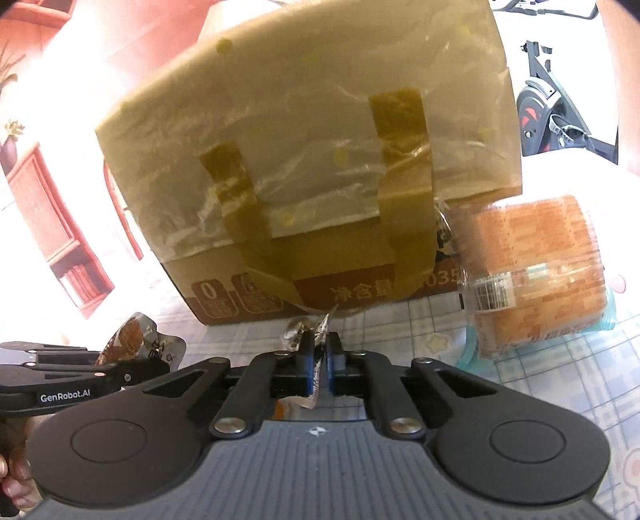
From the camera, how far is point (107,177)?
Answer:
around 53.0 centimeters
Which of point (546,273) and point (554,179) is at the front, depth-wise?
Answer:
point (546,273)
Need depth of point (534,218) from the camera.
Answer:
around 13.1 centimeters
Which of point (324,291) and point (520,152) is the camera farther from?
Answer:
point (324,291)
what is distance of point (177,47) to the camera
Answer:
around 42.3 centimeters
